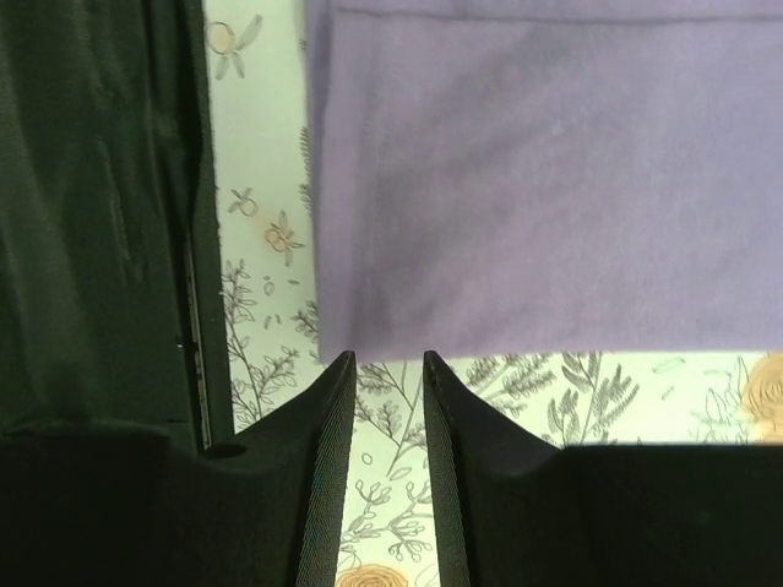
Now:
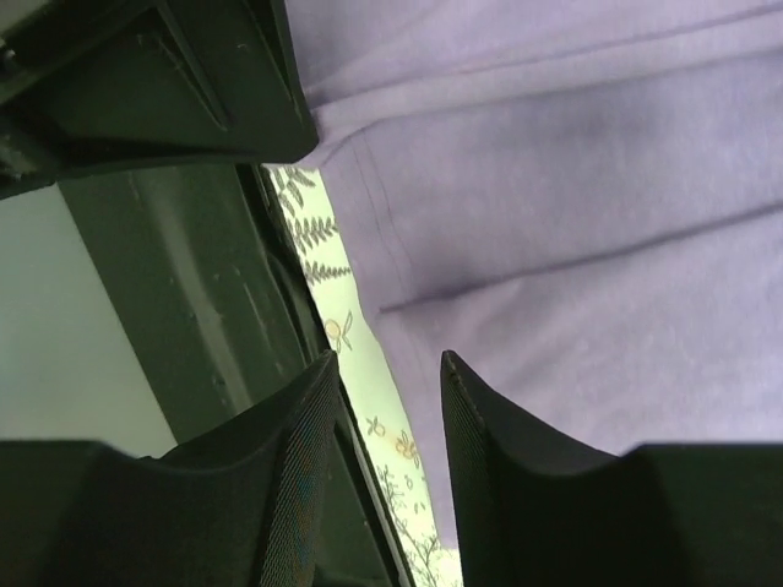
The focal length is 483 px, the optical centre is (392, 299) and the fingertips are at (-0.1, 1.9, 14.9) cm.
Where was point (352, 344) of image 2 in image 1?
[247, 70]
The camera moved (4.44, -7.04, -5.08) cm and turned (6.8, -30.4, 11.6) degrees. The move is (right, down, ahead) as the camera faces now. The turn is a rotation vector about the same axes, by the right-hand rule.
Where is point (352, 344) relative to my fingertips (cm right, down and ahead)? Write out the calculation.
Same point in image 1: (247, 70)
Lens distortion: small
With the camera's turn undone = (247, 70) rotated by (-6.8, 30.4, -11.6) degrees = (474, 149)
Disparity in y = 149 - 344 = -195 px
Pixels from centre = 149 - 299 = -150 px
Depth = (focal length * move down - pixels from centre * move ahead) / disparity = (483 * (-7.04) - (-150) * (-5.08)) / (-195) = (-3400.32 - 762) / (-195) = -4162.32 / (-195) = 21.3 cm
Right of the camera = (x - centre x) * depth / focal length = (352 - 392) * 21.3 / 483 = -1.8 cm
Down from the camera = (y - centre y) * depth / focal length = (344 - 299) * 21.3 / 483 = 2.0 cm
From the fingertips = (right, down, depth) - fingertips = (-1.8, 2.0, 21.3) - (-0.1, 1.9, 14.9) = (-1.7, 0.1, 6.4) cm
Would the fingertips close on that exact spot? no
